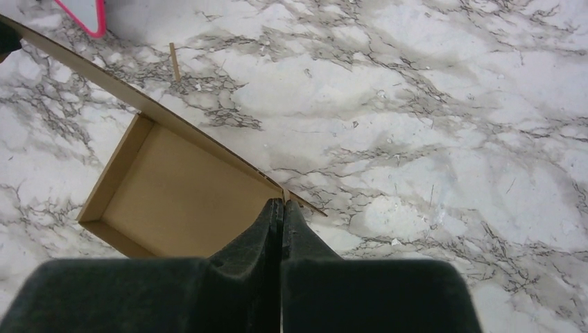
The sideways correction needed to align the end effector with the small wooden stick is 14.2 centimetres left.
Looking down the gripper's axis, the fingertips are behind the small wooden stick by 25.8 centimetres.
Measured against the claw, the box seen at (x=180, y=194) lies left.
The gripper's remaining advance to be level with the box is 11.1 centimetres.
